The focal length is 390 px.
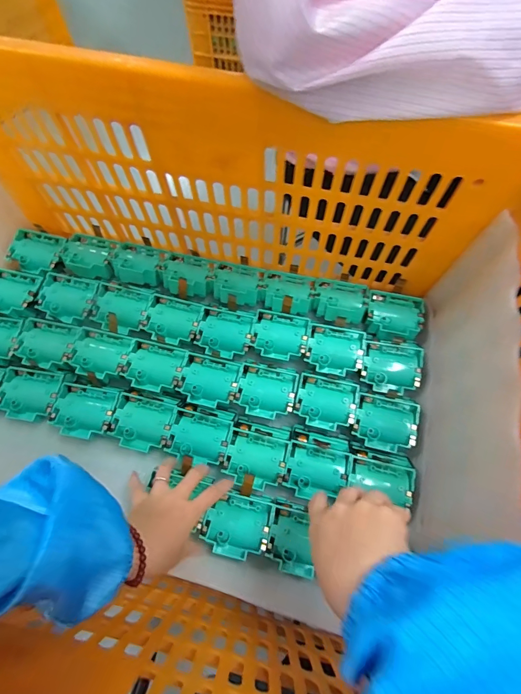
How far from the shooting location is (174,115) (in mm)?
364

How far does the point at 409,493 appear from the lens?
445 mm

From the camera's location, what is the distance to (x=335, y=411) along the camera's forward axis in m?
0.486

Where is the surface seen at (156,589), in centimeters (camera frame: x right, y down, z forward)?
(-11.7, 27.3, 43.9)

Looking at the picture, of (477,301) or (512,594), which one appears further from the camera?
(477,301)

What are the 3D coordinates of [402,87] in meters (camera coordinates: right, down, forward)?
(0.103, -0.189, 0.285)

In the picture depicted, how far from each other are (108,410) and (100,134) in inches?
12.22

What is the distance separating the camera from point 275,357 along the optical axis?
1.779ft

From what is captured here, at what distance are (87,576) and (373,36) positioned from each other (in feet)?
1.403

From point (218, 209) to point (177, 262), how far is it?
12.2cm

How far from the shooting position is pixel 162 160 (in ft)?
1.339

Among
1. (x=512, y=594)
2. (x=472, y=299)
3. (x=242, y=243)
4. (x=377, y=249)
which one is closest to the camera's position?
(x=512, y=594)

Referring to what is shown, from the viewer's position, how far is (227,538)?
428mm

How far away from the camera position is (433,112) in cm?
30.2

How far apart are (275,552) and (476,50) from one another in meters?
0.470

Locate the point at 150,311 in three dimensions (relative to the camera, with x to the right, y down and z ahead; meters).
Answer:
(-0.150, -0.048, 0.533)

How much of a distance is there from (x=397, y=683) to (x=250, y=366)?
36.4cm

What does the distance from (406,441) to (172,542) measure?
0.935ft

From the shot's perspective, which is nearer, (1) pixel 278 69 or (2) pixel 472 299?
(1) pixel 278 69

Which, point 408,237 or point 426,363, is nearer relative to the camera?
point 408,237

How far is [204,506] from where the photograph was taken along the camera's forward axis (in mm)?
405

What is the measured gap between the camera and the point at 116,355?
1.656 feet

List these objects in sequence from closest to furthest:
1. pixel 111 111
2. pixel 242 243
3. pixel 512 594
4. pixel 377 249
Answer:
pixel 512 594 < pixel 111 111 < pixel 377 249 < pixel 242 243
